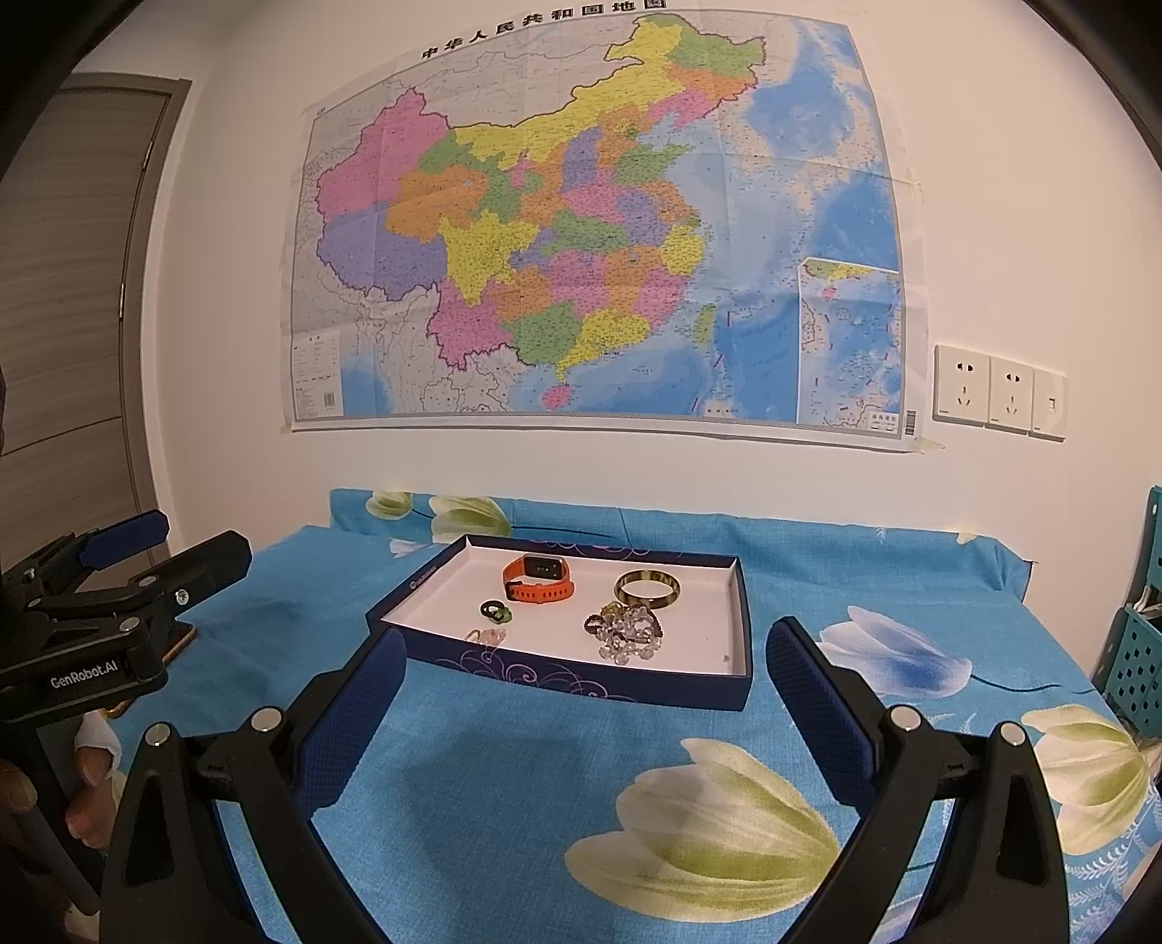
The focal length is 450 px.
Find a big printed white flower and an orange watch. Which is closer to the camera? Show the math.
Big printed white flower: at (720, 840), depth ≈ 16.9 cm
Orange watch: at (550, 568), depth ≈ 44.3 cm
Comparison: 16.9 < 44.3
Closer to the camera: big printed white flower
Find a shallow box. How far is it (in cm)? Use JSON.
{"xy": [712, 634], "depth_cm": 35.0}
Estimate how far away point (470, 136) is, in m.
0.433
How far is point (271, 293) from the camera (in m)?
0.597
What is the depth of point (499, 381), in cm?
52.8
